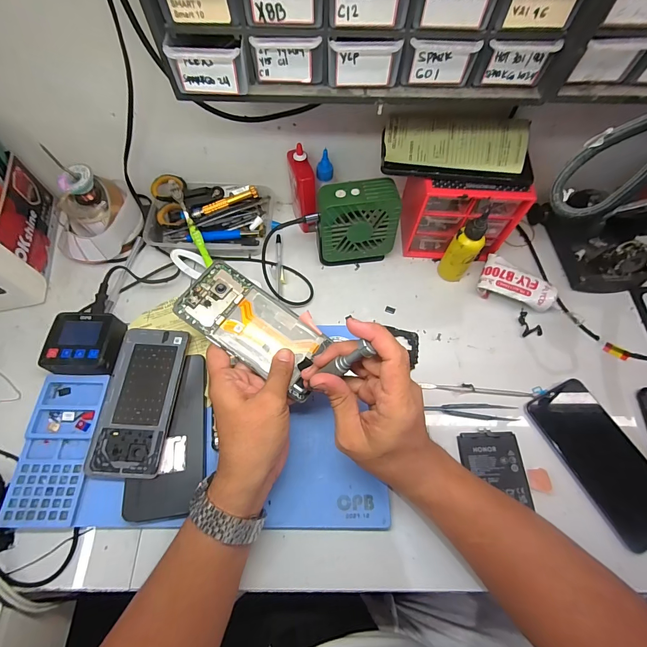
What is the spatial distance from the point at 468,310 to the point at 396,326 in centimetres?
10.0

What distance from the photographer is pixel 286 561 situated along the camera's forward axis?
331mm

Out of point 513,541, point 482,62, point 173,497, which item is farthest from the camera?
point 173,497

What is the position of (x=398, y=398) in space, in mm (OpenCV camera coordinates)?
(57, 57, 255)

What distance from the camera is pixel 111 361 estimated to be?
38.1 cm

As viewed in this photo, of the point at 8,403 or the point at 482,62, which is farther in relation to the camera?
the point at 8,403

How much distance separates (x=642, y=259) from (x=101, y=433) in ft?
2.199

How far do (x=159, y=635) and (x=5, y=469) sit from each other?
0.844ft

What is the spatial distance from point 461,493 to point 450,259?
0.903 feet

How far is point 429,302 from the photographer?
1.503 ft

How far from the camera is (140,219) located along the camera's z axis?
1.577 ft

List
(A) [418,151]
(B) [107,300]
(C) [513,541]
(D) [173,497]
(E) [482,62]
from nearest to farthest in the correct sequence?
(E) [482,62] → (C) [513,541] → (D) [173,497] → (A) [418,151] → (B) [107,300]

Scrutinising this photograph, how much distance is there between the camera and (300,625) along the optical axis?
363 mm

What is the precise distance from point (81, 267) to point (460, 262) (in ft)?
1.671

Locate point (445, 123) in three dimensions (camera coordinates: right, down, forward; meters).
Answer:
(0.138, -0.227, 0.383)

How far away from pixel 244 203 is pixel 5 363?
360 millimetres

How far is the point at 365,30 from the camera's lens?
0.763ft

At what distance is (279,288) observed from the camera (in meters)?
0.457

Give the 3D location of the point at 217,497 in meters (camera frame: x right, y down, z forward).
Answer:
(-0.087, 0.143, 0.277)

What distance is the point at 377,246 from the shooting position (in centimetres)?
44.6

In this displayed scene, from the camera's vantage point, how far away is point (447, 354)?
0.425 meters

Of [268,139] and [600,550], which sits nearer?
[600,550]

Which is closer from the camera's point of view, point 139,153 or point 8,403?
point 8,403
